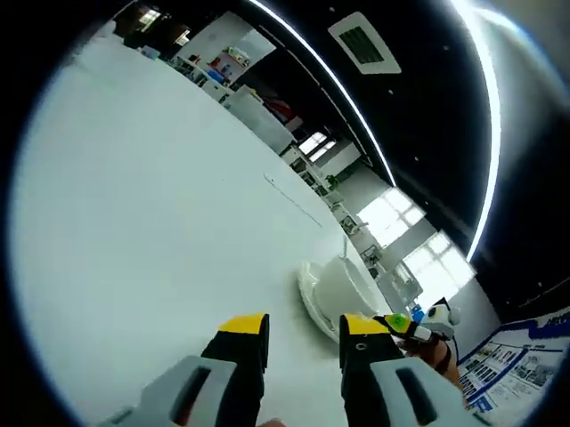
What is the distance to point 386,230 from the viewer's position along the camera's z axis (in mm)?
5065

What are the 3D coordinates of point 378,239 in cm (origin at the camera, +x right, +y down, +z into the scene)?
(228.8, 26.9, 513.2)

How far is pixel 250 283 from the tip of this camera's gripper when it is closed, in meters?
0.073

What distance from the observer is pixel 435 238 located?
3.994 metres

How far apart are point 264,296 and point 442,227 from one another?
5.286 metres

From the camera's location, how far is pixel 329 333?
197mm

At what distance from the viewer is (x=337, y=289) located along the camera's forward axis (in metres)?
0.213

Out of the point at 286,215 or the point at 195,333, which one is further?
the point at 286,215

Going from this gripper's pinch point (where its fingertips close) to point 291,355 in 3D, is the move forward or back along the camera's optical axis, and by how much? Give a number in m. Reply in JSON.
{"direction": "forward", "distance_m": 0.026}

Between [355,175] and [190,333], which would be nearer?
[190,333]

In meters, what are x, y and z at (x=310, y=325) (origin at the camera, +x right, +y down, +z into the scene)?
(0.014, 0.117, 0.211)

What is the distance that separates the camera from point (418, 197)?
431.9 cm

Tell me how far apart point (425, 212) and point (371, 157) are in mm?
2340

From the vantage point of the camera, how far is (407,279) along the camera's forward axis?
5.397 feet

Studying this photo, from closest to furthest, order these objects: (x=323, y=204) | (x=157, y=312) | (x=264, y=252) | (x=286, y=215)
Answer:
(x=157, y=312)
(x=264, y=252)
(x=286, y=215)
(x=323, y=204)

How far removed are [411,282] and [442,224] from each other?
134.82 inches

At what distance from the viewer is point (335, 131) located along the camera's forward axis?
17.187 ft

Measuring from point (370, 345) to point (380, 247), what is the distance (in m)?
5.270

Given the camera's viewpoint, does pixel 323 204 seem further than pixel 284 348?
Yes

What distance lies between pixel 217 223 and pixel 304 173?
15.210 ft

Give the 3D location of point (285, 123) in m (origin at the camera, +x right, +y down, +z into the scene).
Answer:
(-0.398, -3.093, 4.779)

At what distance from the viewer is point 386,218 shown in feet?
17.126

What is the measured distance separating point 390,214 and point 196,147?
5.719 m

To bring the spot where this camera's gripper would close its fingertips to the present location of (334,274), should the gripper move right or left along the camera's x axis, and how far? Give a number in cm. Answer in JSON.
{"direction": "right", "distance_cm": 4.6}

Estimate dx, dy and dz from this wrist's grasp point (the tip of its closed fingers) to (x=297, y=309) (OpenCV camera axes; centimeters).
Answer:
(0.0, 4.5, 9.0)

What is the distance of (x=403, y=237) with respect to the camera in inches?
182.37

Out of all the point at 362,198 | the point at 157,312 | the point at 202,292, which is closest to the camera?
the point at 157,312
